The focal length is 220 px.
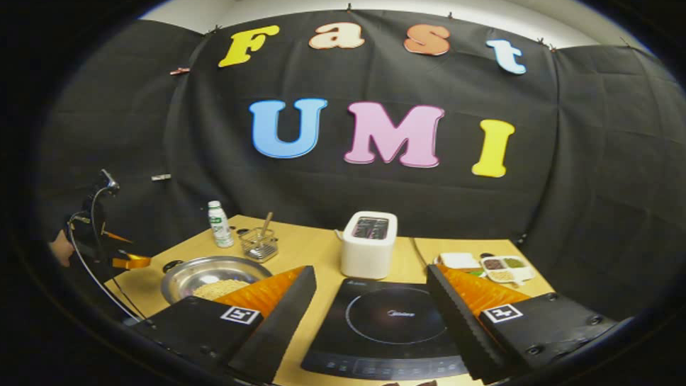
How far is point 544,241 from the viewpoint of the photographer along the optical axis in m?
0.634

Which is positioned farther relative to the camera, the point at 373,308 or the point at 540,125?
the point at 540,125

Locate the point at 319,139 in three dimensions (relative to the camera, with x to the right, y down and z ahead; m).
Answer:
(-0.097, -0.234, 0.815)

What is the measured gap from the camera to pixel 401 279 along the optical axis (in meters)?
0.507

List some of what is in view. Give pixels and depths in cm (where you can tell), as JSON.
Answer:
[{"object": "cooktop", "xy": [388, 329], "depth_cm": 29.6}, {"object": "pot", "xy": [199, 274]}]

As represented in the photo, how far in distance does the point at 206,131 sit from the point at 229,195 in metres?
0.385

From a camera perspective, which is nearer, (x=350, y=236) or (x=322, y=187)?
(x=350, y=236)

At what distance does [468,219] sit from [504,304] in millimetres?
854

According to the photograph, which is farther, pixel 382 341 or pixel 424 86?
pixel 424 86

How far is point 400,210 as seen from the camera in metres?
0.834

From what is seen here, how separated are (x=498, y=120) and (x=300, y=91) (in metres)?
0.819

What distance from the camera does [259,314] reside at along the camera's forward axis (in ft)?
0.243

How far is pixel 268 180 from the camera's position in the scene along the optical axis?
91.8 cm

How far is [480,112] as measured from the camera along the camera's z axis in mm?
645

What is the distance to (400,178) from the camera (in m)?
0.795

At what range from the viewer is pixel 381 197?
83.4 cm

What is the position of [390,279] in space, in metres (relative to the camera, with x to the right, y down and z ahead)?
(0.116, 0.255, 0.506)

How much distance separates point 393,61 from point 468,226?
838 mm
